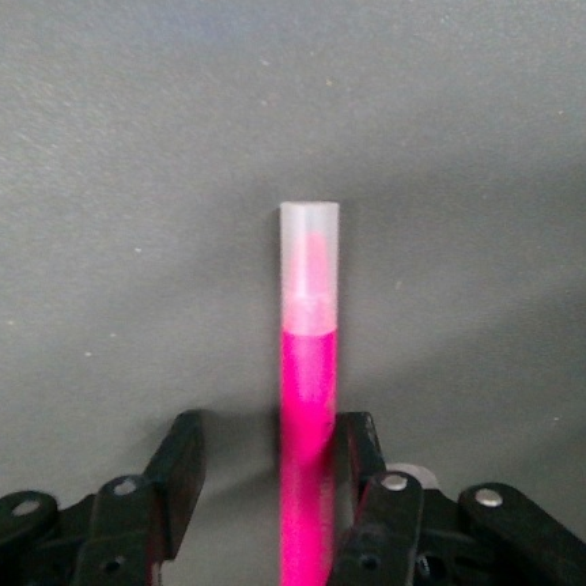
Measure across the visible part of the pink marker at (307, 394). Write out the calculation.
Actual size: about 1.6 cm
Endpoints: (280, 394), (336, 394)
Size in the image = 336 - 280 = 56 px
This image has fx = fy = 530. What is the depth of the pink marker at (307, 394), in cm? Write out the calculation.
Depth = focal length * actual size / size in the image = 530 * 1.6 / 56 = 15.1 cm
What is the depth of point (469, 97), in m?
0.145
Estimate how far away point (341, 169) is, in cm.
14.6
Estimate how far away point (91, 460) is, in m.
0.156
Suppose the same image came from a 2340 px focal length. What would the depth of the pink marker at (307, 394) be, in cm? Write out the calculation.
Depth = focal length * actual size / size in the image = 2340 * 1.6 / 56 = 66.9 cm
